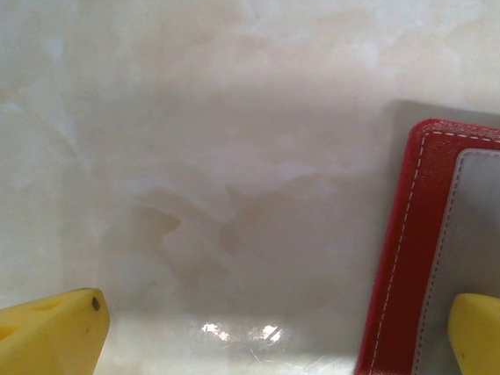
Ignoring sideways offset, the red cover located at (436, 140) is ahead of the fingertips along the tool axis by 0.016 metres.
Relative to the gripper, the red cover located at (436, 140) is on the right.
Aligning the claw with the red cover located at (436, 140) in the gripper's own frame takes 0.041 metres right and 0.043 metres up.
